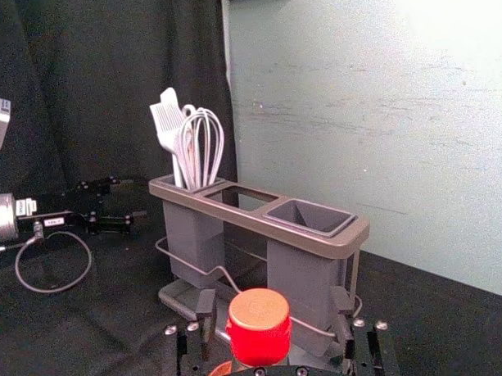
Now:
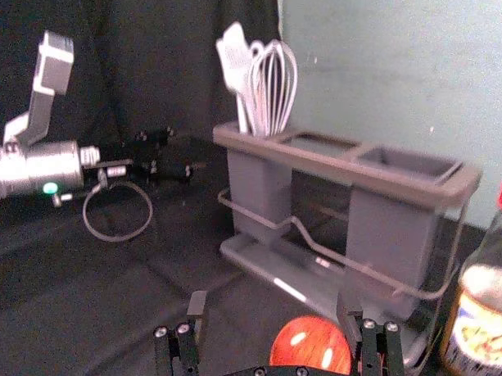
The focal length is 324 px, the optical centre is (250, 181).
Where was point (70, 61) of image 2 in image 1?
[6, 120]
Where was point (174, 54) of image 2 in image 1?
[124, 99]
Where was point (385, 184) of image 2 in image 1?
[290, 237]
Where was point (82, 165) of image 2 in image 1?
[17, 216]
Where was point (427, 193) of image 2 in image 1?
[322, 245]
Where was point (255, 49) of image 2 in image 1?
[188, 110]
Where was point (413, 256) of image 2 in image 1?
[319, 299]
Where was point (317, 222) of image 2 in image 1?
[252, 265]
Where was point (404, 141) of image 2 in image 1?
[343, 181]
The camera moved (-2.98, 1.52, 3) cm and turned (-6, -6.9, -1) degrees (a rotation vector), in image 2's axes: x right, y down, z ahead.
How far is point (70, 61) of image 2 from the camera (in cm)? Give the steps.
Match in image 1: (6, 120)
Lens distortion: small
With the camera's turn undone = (6, 120) rotated by (6, 6.9, 1) degrees = (59, 87)
Parallax in y = 87 − 61 = 26 px
Pixels from centre = 87 − 181 = -94 px
Depth = (focal length × move down − pixels from centre × move ahead) ÷ parallax = (324 × 1.52 − (-94) × 3) ÷ 26 = (492.48 − (-282)) ÷ 26 = 774.48 ÷ 26 = 29.8 cm
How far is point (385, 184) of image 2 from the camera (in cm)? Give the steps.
Match in image 1: (290, 237)
Lens distortion: small
With the camera's turn undone = (290, 237) rotated by (6, 6.9, 1) degrees = (329, 204)
Parallax in x = 329 − 385 = -56 px
Pixels from centre = 329 − 250 = 79 px
Depth = (focal length × move right − pixels from centre × move ahead) ÷ parallax = (324 × (-2.98) − 79 × 3) ÷ (-56) = (-965.52 − 237) ÷ (-56) = -1202.52 ÷ (-56) = 21.5 cm
